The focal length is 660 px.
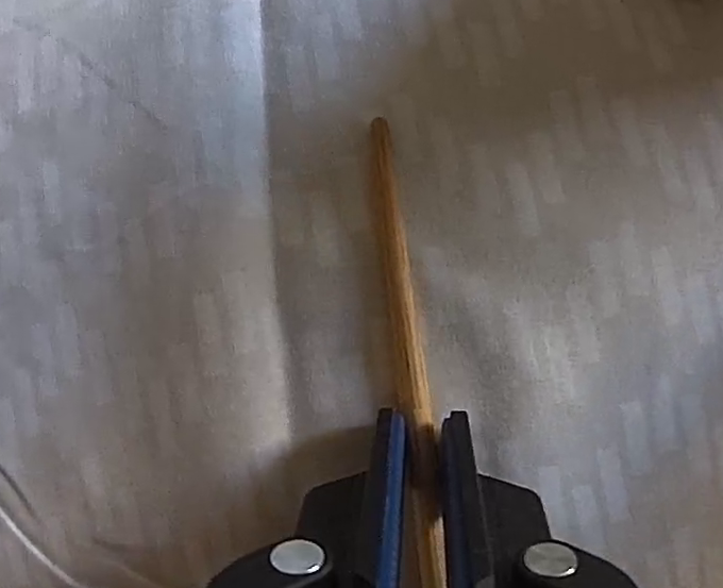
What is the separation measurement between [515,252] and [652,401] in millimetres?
43

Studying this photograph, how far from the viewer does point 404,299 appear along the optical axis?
13.2cm

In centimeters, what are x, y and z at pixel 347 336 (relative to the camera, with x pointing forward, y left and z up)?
(13.2, 0.3, -0.9)

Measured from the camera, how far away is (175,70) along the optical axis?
0.461ft

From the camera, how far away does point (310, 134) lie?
13.7 centimetres

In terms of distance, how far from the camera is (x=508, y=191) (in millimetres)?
134

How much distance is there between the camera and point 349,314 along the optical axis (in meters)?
0.133

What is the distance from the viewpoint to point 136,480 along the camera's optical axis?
132mm

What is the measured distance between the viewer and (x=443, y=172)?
0.442 feet

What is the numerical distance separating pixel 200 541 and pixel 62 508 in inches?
1.33

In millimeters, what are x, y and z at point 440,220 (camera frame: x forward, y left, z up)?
(134, -16, 15)

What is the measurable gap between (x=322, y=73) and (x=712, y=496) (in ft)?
0.418

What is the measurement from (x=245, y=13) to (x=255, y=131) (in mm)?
30

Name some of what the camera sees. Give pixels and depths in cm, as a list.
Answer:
- cloth-covered desk (106, 55): 14.2 cm

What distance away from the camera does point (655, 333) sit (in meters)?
0.129
